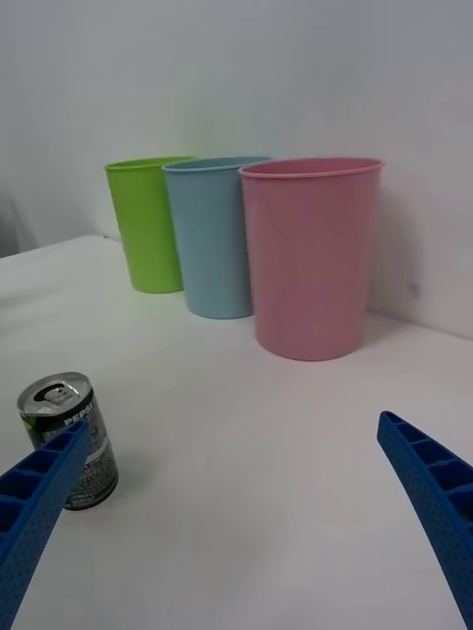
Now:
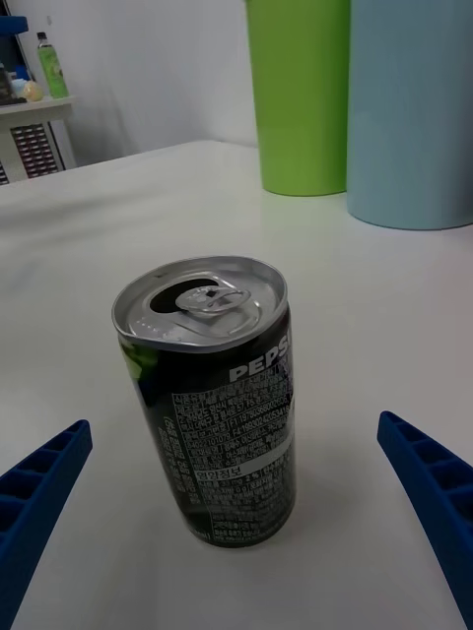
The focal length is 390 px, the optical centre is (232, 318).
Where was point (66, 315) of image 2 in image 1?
out of view
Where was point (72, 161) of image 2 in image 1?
out of view
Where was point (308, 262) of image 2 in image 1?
[151, 347]
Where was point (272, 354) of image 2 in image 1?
[82, 413]
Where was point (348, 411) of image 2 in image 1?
[153, 438]
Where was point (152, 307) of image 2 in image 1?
[34, 399]
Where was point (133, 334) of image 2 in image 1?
[26, 411]
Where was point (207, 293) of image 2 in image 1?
[58, 391]
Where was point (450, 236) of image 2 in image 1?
[243, 323]
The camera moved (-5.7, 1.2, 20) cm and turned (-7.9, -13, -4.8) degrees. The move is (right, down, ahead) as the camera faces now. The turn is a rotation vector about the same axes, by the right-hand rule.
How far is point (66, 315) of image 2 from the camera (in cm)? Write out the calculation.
Same point in image 1: out of view, so can't triangulate
Depth ≈ 32.2 cm
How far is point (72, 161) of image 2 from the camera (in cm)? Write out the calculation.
Same point in image 1: out of view, so can't triangulate
Depth ≈ 282.0 cm
